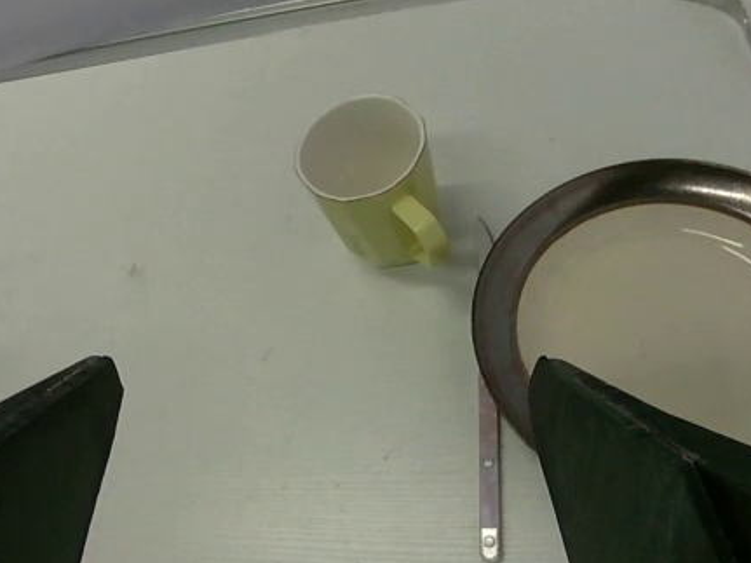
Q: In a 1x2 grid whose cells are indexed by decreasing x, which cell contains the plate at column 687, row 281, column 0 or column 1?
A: column 0
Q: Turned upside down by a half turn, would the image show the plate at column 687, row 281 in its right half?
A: no
